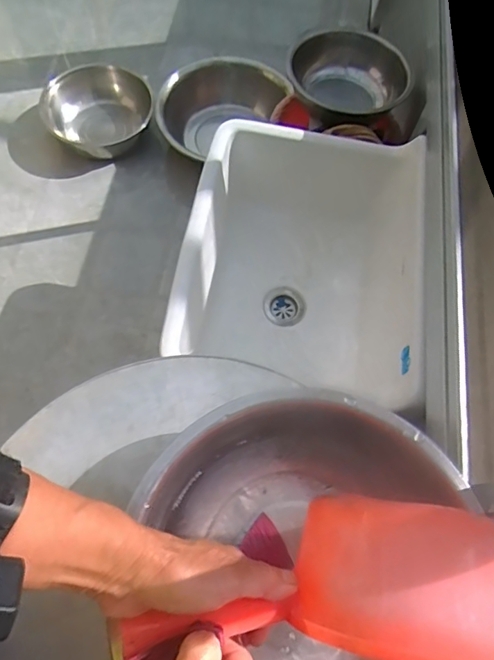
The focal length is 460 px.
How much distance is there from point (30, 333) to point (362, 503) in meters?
1.089

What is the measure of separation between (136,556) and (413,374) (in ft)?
1.698

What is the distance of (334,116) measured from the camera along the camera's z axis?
3.650 feet

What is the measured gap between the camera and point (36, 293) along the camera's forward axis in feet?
4.053

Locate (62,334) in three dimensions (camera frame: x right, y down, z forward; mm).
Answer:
(-478, 12, 1199)

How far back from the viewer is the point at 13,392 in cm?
115.0

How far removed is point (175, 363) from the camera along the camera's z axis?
0.584m

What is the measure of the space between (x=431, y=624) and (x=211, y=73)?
5.069 ft

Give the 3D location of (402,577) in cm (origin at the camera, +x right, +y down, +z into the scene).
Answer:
(9.4, 14.9, 27.9)

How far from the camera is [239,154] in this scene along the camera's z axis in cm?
93.8

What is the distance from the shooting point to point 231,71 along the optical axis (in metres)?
1.459

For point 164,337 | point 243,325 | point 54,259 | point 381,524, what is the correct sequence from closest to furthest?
point 381,524, point 164,337, point 243,325, point 54,259

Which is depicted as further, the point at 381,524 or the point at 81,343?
the point at 81,343

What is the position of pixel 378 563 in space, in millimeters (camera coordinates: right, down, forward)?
(82, 146, 289)

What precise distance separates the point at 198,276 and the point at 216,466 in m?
0.374

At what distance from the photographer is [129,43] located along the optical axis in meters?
1.690

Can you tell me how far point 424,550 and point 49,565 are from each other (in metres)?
0.224

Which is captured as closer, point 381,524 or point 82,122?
point 381,524

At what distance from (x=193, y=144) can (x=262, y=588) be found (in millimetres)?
1566

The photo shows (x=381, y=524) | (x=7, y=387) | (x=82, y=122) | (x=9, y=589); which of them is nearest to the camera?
(x=9, y=589)

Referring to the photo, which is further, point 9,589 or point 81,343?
point 81,343

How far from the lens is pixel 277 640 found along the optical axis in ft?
1.448

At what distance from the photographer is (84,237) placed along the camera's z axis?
1.303m
